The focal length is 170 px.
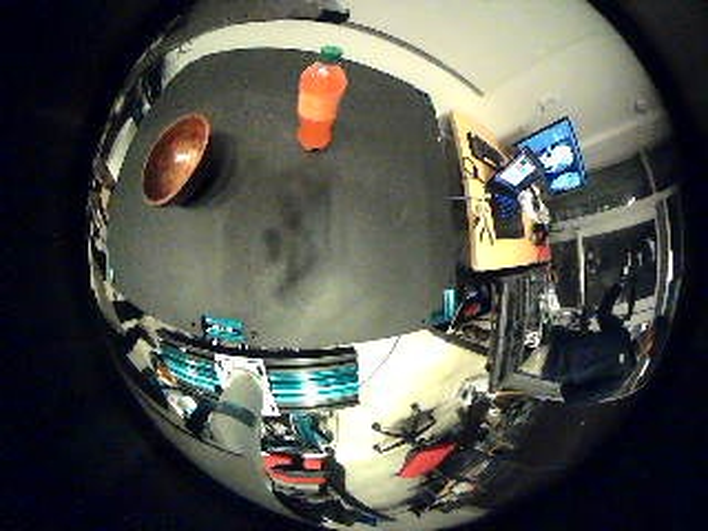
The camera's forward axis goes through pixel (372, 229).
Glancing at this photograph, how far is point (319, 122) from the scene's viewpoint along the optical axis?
0.849ft

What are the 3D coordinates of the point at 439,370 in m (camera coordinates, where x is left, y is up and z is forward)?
(-0.448, -1.240, 1.048)

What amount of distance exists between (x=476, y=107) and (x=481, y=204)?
0.546 m

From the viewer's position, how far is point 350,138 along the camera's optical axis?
0.399 metres

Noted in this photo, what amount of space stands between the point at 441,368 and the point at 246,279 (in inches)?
61.78

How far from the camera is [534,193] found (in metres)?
1.000

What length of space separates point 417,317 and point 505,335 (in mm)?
366

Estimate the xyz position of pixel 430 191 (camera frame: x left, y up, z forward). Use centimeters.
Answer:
(-13.1, 8.7, 47.3)

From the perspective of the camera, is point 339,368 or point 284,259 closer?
point 284,259

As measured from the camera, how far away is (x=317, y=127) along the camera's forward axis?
0.269m

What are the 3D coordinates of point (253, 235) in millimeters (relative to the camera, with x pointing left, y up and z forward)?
(244, -26, 257)

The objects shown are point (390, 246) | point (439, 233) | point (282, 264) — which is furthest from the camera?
point (439, 233)

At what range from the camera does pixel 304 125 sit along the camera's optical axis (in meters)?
0.264

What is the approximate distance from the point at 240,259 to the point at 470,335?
5.012 ft

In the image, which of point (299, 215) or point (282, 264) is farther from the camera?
point (299, 215)

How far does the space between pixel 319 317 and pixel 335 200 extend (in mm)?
236

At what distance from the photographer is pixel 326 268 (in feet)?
0.992

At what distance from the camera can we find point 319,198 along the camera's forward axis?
0.331 m

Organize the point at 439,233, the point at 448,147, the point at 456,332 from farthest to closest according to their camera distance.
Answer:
the point at 456,332 → the point at 448,147 → the point at 439,233

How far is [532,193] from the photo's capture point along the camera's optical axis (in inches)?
38.99

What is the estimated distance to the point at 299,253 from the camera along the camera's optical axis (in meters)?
0.289

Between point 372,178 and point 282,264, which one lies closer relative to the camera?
point 282,264

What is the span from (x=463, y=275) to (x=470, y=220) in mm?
670
